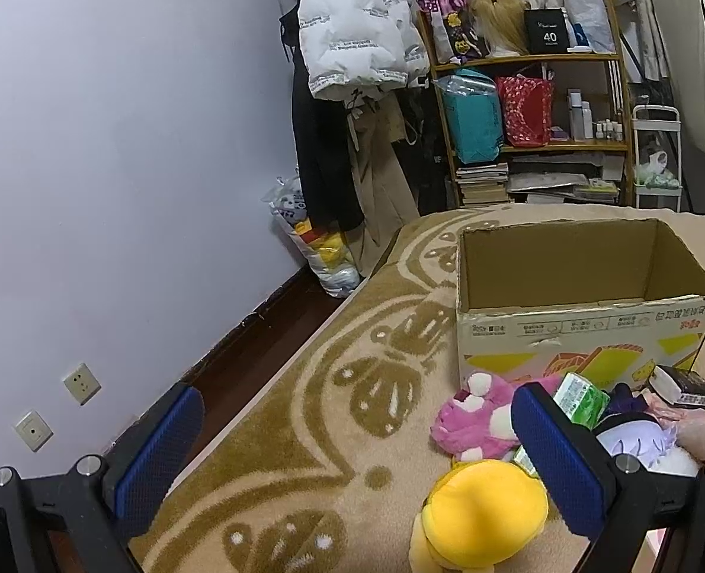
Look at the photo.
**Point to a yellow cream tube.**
No yellow cream tube in view, so I can't say.

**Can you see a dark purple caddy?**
Nope

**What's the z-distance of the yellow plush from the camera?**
About 17.9 centimetres

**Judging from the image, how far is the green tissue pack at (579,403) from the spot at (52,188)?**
About 105.9 centimetres

